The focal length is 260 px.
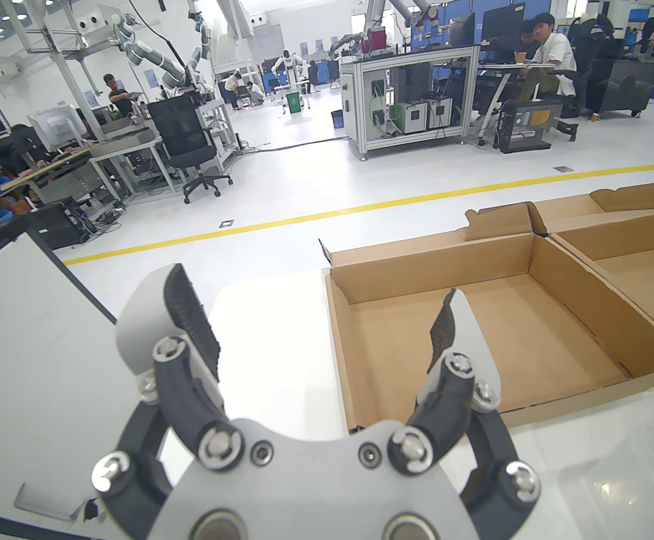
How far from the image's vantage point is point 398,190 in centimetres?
226.2

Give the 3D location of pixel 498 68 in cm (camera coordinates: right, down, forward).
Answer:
(158.4, -185.5, 229.1)

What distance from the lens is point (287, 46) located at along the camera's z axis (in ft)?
16.914

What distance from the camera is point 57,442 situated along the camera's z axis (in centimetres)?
33.4

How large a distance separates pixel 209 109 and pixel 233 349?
3.676 meters

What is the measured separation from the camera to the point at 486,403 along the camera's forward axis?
0.077m

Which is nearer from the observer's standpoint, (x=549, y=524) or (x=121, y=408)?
(x=549, y=524)

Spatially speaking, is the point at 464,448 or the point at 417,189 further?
the point at 417,189

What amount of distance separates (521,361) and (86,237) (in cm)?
363.9

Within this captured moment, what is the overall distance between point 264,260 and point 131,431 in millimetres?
1732

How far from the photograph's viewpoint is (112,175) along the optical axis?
10.825 ft

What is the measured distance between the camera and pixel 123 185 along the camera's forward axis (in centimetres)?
335.2

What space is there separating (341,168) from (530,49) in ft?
7.504

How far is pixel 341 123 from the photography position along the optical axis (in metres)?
4.043

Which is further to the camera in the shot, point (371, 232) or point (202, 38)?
point (202, 38)

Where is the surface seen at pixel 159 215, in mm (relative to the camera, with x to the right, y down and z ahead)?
(-1817, -589, 2645)

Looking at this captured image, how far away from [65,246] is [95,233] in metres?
0.334

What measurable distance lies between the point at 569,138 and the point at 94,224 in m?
5.387

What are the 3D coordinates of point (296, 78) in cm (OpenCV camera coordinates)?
(-67.5, -427.6, 561.5)

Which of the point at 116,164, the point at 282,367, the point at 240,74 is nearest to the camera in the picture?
the point at 282,367

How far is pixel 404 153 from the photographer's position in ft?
9.500

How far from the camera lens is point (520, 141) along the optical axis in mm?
2538

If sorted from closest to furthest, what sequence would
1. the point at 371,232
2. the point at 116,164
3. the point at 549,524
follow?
the point at 549,524 < the point at 371,232 < the point at 116,164
